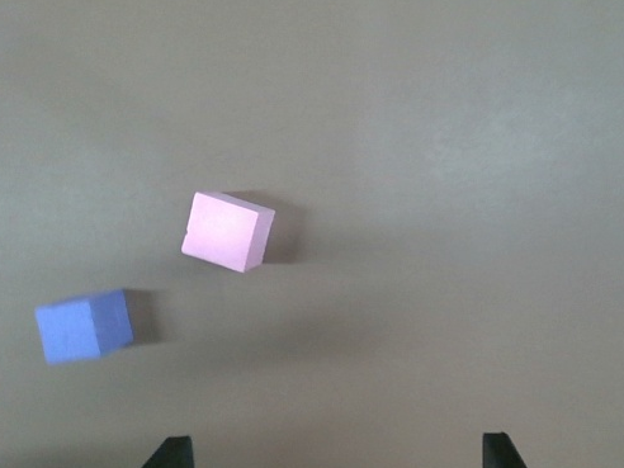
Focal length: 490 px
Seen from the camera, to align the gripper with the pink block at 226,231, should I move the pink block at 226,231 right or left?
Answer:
right
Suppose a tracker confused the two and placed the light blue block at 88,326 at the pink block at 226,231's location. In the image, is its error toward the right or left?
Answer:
right
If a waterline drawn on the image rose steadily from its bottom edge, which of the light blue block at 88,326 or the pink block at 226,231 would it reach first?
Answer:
the light blue block
